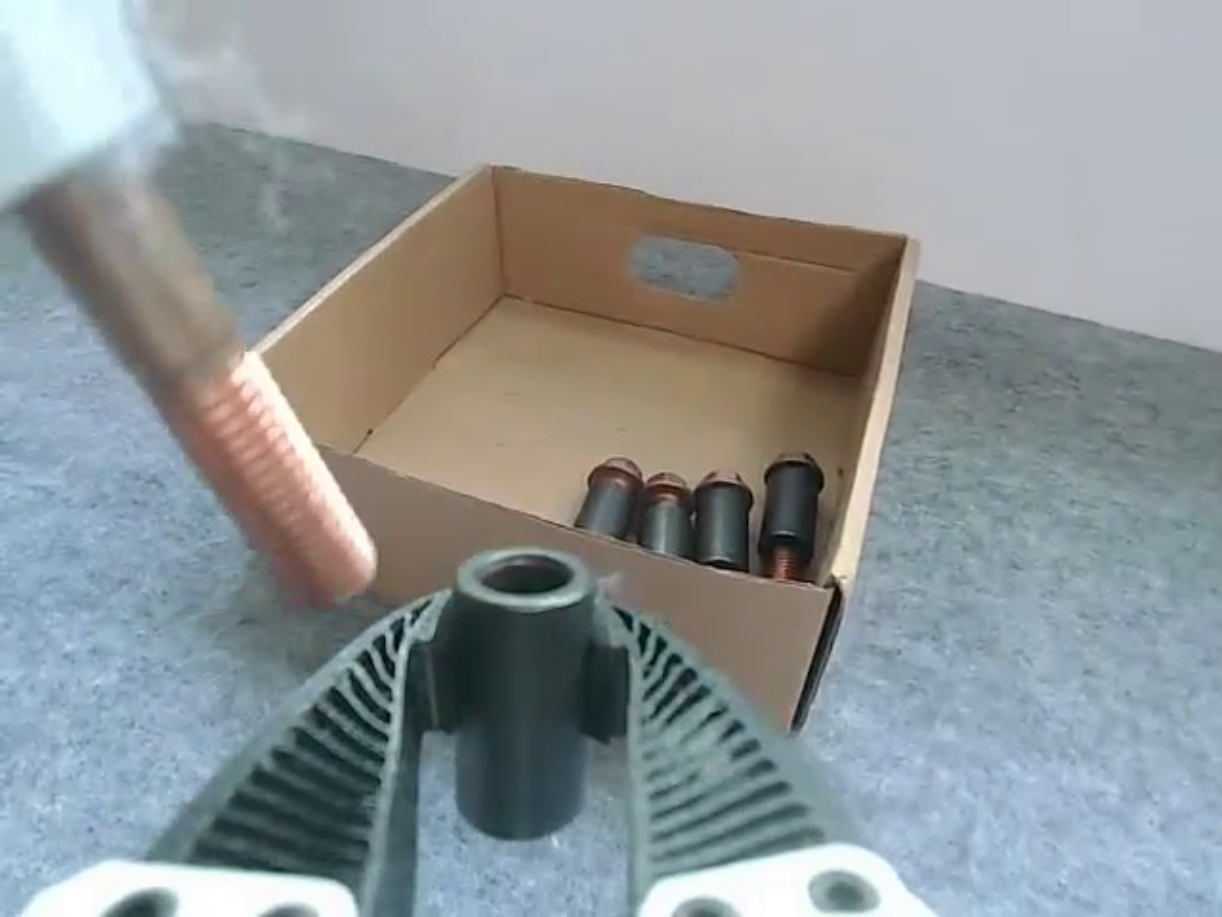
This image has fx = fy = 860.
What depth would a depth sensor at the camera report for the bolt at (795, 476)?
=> about 28.7 cm
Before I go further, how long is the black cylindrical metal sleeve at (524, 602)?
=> about 3.9 cm
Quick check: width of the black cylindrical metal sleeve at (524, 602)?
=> about 1.6 cm
